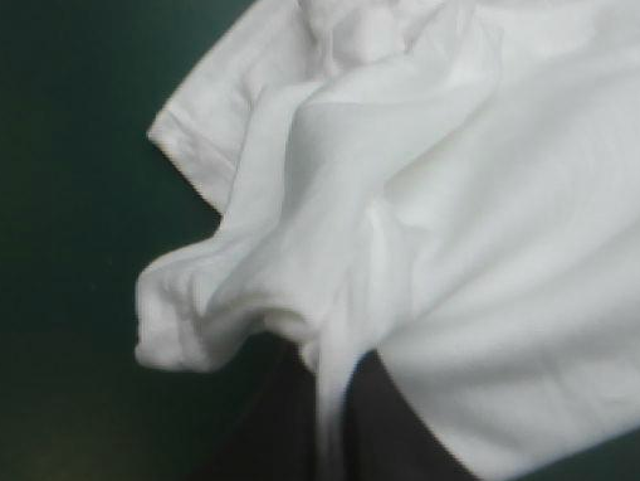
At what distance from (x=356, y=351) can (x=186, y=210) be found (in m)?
0.193

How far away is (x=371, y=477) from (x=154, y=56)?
0.267 m

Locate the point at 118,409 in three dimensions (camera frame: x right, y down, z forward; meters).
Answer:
(-0.088, 0.074, 0.277)

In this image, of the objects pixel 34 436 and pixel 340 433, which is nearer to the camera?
pixel 340 433

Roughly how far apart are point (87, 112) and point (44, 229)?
0.058 metres

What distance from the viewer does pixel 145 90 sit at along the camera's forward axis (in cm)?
29.7

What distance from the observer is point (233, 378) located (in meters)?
0.276

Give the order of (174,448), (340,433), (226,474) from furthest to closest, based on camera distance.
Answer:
1. (174,448)
2. (340,433)
3. (226,474)

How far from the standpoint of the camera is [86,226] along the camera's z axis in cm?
28.9

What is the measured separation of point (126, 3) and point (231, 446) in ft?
0.911

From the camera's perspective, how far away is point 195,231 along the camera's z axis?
28.4cm

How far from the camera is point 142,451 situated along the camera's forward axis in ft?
0.900

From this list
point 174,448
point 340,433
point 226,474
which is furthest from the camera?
point 174,448

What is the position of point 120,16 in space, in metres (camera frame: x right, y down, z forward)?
(-0.097, -0.109, 0.303)

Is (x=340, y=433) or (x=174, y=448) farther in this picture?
(x=174, y=448)

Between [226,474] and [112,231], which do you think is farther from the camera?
[112,231]

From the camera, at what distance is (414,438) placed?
83 millimetres

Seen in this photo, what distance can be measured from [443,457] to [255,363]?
0.204m

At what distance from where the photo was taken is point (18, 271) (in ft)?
0.941

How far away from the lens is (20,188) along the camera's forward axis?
0.293 meters

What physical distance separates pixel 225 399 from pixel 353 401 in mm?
194

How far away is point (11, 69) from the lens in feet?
0.987

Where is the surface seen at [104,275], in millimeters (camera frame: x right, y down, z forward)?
(-97, 16, 285)
